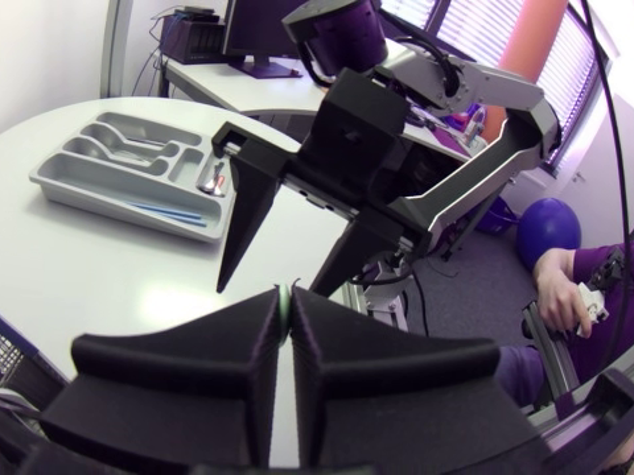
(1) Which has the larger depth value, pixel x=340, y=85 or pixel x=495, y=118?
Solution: Pixel x=495, y=118.
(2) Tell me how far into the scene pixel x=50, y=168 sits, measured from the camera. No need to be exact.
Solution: 360 mm.
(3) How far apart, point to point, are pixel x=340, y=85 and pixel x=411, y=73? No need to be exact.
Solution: 87 mm.
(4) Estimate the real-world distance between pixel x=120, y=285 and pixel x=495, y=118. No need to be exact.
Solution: 2172 mm.
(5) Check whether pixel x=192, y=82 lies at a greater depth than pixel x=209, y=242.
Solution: Yes.
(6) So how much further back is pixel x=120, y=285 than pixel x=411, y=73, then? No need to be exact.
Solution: 149 mm.
